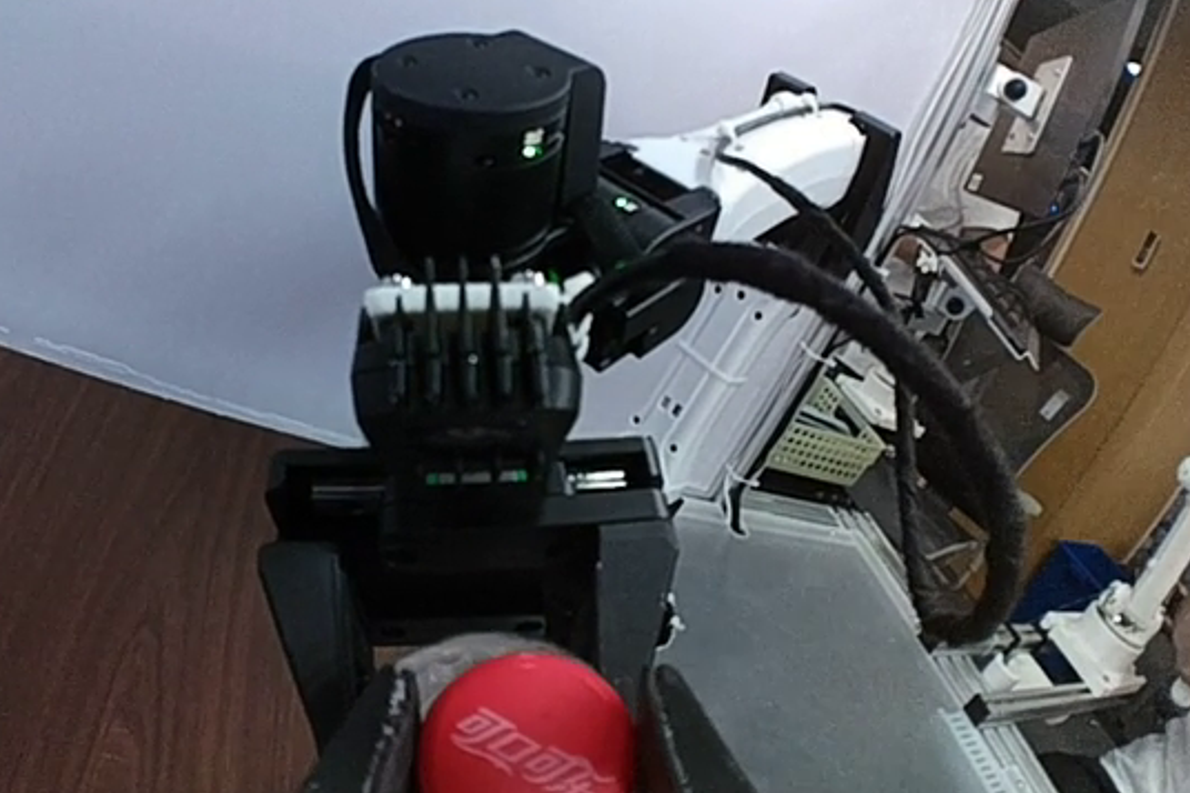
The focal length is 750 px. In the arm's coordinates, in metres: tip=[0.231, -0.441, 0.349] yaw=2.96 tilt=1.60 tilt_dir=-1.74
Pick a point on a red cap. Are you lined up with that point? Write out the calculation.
Red cap: pixel (527, 740)
Where the gripper would land if lowered straight down: (527, 701)
Gap right in the picture ≈ -0.002 m
Gap up in the picture ≈ -0.010 m
Picture right, in the arm's axes = (cos(yaw), sin(yaw)) = (cos(2.96), sin(2.96)) = (-0.984, 0.181)
Picture up, in the arm's axes = (-sin(yaw), cos(yaw)) = (-0.181, -0.984)
Move = gap right × picture right + gap up × picture up = -0.002 × (-0.984, 0.181) + (-0.010) × (-0.181, -0.984) = (0.004, 0.009) m
New position = tip + move = (0.231, -0.441) + (0.004, 0.009) = (0.235, -0.432) m
Length of the move = √(0.004² + 0.009²) = 0.010 m
Lined up (within 0.02 m)? 0.010 < 0.02, so yes
